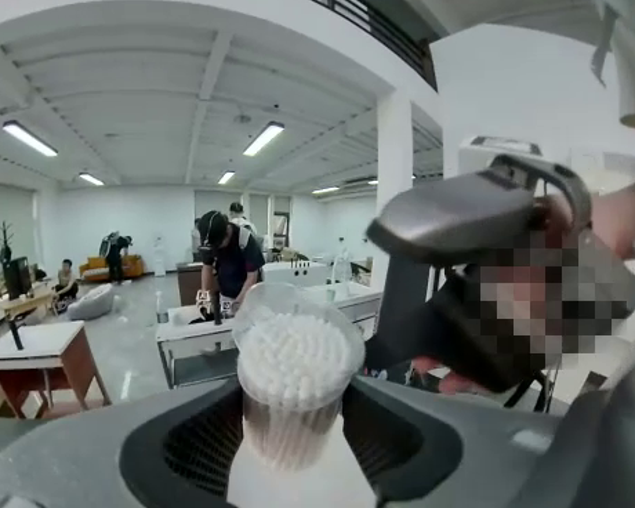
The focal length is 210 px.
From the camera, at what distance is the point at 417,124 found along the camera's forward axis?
231.4cm

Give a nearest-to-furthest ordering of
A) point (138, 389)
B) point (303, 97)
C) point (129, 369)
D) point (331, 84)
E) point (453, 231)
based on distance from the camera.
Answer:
point (453, 231) < point (138, 389) < point (129, 369) < point (331, 84) < point (303, 97)

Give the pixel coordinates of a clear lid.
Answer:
[297, 316]

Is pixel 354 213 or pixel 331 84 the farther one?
pixel 354 213

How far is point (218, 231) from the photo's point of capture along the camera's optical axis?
44.99 inches

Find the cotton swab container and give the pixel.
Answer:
(294, 384)

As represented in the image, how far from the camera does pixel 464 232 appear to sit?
0.07 metres

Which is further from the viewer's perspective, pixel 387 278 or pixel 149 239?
pixel 149 239

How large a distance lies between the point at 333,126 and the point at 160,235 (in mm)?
5099

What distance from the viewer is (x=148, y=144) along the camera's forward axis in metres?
2.82

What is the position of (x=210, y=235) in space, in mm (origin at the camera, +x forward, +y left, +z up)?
(1099, 606, 116)

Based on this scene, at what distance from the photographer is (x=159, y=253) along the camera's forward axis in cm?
484.7

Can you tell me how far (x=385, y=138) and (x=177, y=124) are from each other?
2.90 m

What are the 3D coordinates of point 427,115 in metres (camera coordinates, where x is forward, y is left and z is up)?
(2.054, -1.256, 1.586)

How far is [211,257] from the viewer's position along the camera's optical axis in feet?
4.58

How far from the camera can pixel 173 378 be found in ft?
3.17

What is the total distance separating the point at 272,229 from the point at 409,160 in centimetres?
440.1

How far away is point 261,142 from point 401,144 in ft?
6.63

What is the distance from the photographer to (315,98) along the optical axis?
2.30m
